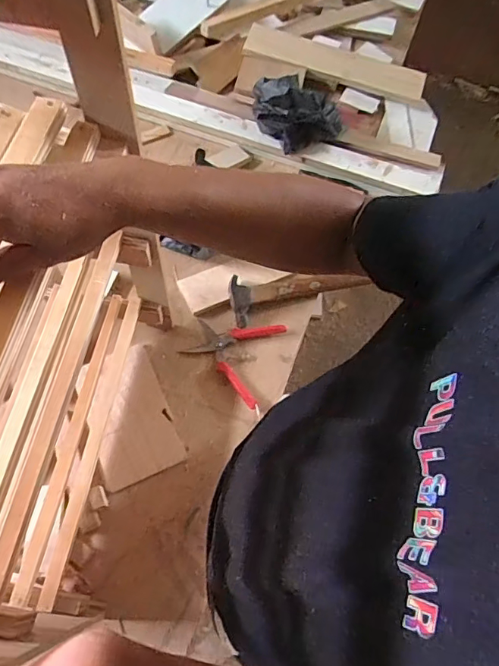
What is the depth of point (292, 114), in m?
0.911
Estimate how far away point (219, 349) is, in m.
0.794
